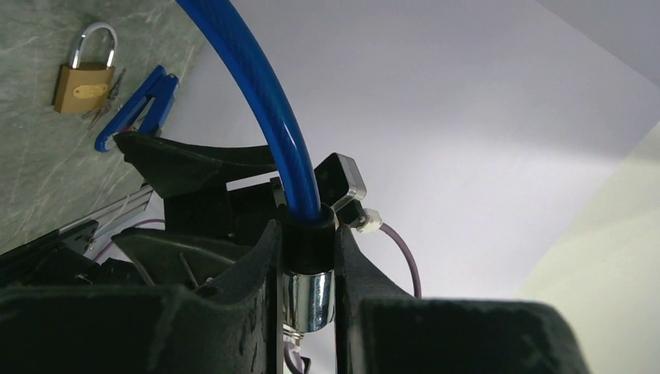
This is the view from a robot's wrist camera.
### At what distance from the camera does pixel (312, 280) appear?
approx. 12.4 centimeters

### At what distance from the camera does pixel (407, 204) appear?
approx. 74.8 centimeters

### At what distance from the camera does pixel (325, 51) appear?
approx. 66.8 centimeters

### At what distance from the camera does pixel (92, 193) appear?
approx. 51.5 centimeters

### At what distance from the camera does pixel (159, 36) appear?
approx. 46.2 centimeters

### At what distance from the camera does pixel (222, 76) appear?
approx. 67.9 centimeters

